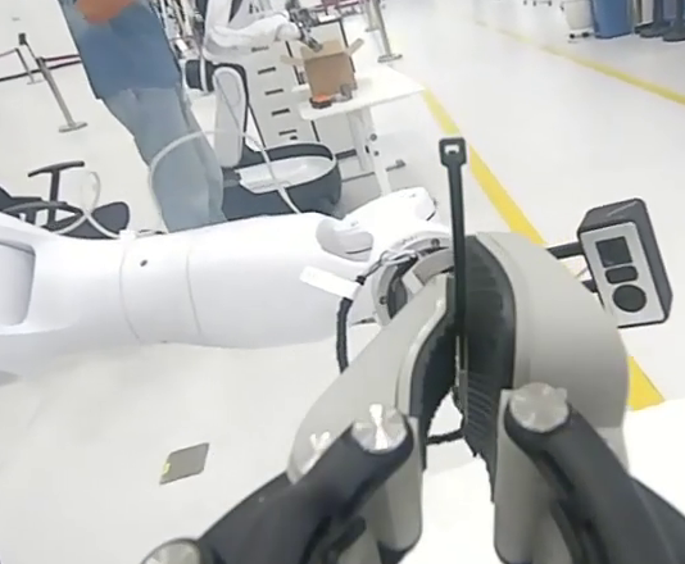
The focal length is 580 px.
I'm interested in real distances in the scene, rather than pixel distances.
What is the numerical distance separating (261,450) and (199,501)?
20.4 centimetres

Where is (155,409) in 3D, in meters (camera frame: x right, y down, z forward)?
(-0.588, 0.425, 2.086)

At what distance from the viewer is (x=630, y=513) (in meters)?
0.066

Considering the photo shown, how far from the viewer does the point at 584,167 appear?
8.993ft

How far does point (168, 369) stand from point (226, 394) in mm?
340

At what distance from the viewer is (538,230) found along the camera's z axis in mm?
2344

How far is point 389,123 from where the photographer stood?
408.3cm

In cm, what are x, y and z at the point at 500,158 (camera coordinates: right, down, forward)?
(92.8, -70.7, 313.5)

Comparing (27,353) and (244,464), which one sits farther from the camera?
(244,464)

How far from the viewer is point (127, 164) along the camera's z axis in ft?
14.579

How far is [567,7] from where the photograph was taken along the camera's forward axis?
4925 millimetres

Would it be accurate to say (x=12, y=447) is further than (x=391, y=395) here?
Yes

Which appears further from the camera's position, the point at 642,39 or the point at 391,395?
the point at 642,39

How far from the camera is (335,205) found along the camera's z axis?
2.992m

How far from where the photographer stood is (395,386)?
9.5cm

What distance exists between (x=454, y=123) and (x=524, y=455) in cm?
398.5

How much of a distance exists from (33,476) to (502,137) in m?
2.789
